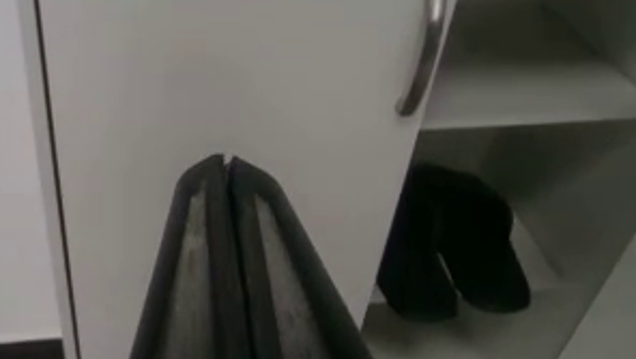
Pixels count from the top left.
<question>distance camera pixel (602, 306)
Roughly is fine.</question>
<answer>~76cm.</answer>
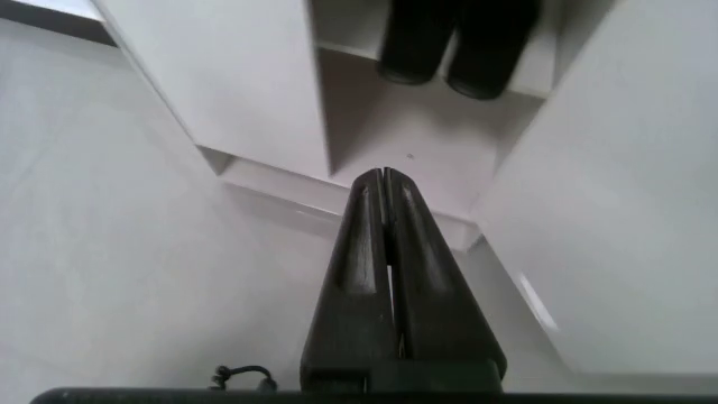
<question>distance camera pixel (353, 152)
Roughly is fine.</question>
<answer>~72cm.</answer>
